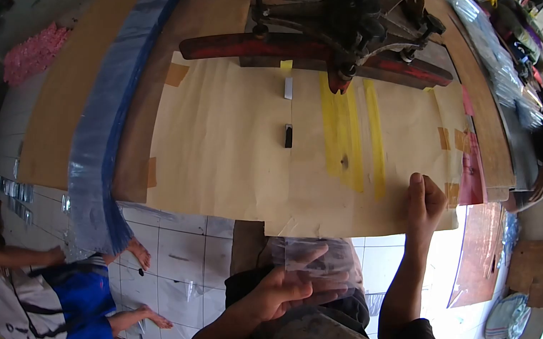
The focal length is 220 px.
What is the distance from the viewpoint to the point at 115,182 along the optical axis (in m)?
0.316

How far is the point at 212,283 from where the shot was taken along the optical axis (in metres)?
1.178

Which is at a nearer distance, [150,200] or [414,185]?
[414,185]

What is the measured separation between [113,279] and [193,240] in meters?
0.839

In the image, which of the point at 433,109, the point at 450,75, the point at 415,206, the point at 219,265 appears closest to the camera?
the point at 415,206

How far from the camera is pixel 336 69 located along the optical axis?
0.884 feet

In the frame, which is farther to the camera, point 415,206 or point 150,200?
point 150,200

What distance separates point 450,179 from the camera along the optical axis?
32.3 centimetres

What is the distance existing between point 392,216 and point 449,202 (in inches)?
5.79

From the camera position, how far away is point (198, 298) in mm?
1158

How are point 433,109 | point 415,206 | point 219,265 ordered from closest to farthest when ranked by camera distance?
point 415,206, point 433,109, point 219,265

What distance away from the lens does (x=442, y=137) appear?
341 millimetres

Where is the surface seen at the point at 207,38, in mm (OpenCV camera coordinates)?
(-100, -202, 289)

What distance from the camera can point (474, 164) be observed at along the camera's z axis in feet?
1.098

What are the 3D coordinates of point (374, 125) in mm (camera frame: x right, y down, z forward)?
(171, -75, 339)

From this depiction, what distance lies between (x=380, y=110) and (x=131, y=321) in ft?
5.183

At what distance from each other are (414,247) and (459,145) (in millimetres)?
261

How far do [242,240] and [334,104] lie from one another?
42.3 cm

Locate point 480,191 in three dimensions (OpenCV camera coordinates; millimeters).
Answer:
(450, 42, 317)

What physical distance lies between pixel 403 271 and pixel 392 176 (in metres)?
0.170

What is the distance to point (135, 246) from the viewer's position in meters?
1.198

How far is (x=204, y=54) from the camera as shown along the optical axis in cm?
30.2

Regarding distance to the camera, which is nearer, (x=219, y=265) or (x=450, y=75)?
(x=450, y=75)
